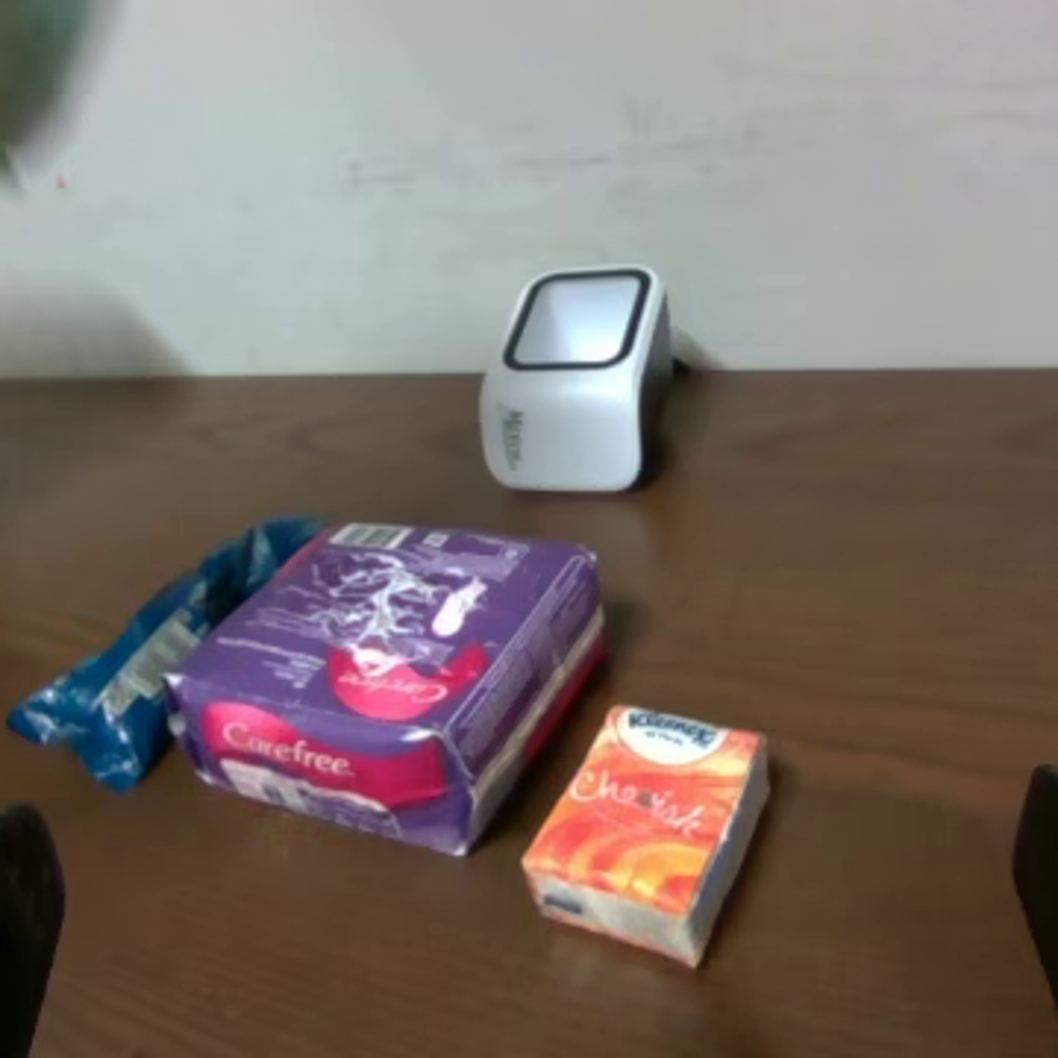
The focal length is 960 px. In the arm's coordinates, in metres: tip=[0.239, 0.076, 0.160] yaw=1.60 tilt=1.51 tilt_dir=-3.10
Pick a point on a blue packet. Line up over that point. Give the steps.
Blue packet: pixel (95, 709)
Spot straight below the gripper: below the picture
Gap right in the picture: about -0.190 m
Gap up in the picture: about 0.222 m
Picture right, in the arm's axes = (cos(yaw), sin(yaw)) = (cos(1.60), sin(1.60)) = (-0.029, 1.000)
Picture up, in the arm's axes = (-sin(yaw), cos(yaw)) = (-1.000, -0.029)
Move = gap right * picture right + gap up * picture up = -0.190 * (-0.029, 1.000) + 0.222 * (-1.000, -0.029) = (-0.216, -0.196) m
Target = tip + move = (0.239, 0.076) + (-0.216, -0.196) = (0.023, -0.120) m
Distance to move = sqrt((-0.216)^2 + (-0.196)^2) = 0.292 m
Already lined up (within 0.02 m)? 0.292 >= 0.02, so no
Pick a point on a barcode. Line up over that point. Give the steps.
Barcode: pixel (357, 533)
Spot straight below the gripper: below the picture
Gap right in the picture: about -0.087 m
Gap up in the picture: about 0.282 m
Picture right, in the arm's axes = (cos(yaw), sin(yaw)) = (cos(1.60), sin(1.60)) = (-0.029, 1.000)
Picture up, in the arm's axes = (-sin(yaw), cos(yaw)) = (-1.000, -0.029)
Move = gap right * picture right + gap up * picture up = -0.087 * (-0.029, 1.000) + 0.282 * (-1.000, -0.029) = (-0.279, -0.095) m
Target = tip + move = (0.239, 0.076) + (-0.279, -0.095) = (-0.040, -0.019) m
Distance to move = sqrt((-0.279)^2 + (-0.095)^2) = 0.295 m
Already lined up (within 0.02 m)? 0.295 >= 0.02, so no
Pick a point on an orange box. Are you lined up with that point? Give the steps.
Orange box: pixel (636, 850)
Spot straight below the gripper: below the picture
Gap right in the picture: about 0.009 m
Gap up in the picture: about 0.129 m
Picture right, in the arm's axes = (cos(yaw), sin(yaw)) = (cos(1.60), sin(1.60)) = (-0.029, 1.000)
Picture up, in the arm's axes = (-sin(yaw), cos(yaw)) = (-1.000, -0.029)
Move = gap right * picture right + gap up * picture up = 0.009 * (-0.029, 1.000) + 0.129 * (-1.000, -0.029) = (-0.129, 0.005) m
Target = tip + move = (0.239, 0.076) + (-0.129, 0.005) = (0.110, 0.081) m
Distance to move = sqrt((-0.129)^2 + 0.005^2) = 0.129 m
Lined up (within 0.02 m)? 0.129 >= 0.02, so no
